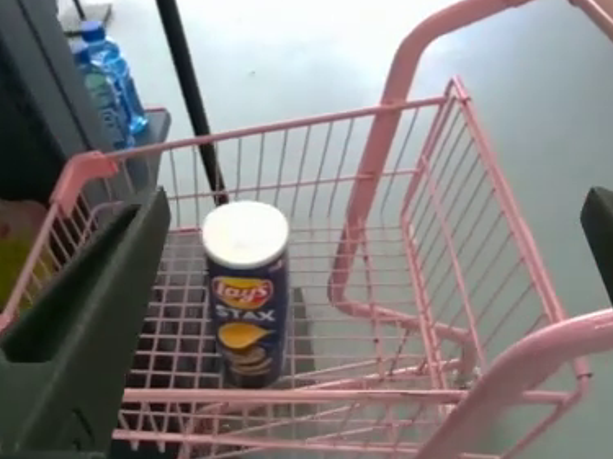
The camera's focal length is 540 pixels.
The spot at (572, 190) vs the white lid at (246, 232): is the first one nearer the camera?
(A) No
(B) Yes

(A)

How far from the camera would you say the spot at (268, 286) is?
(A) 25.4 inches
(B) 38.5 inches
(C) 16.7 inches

(C)

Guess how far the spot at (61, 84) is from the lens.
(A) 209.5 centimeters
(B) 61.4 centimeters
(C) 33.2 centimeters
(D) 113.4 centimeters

(B)

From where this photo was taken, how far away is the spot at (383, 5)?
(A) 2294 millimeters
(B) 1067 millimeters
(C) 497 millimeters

(A)

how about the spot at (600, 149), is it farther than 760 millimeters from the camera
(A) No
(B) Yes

(B)

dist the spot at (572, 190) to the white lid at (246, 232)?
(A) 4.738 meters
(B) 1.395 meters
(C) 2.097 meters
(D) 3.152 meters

(B)

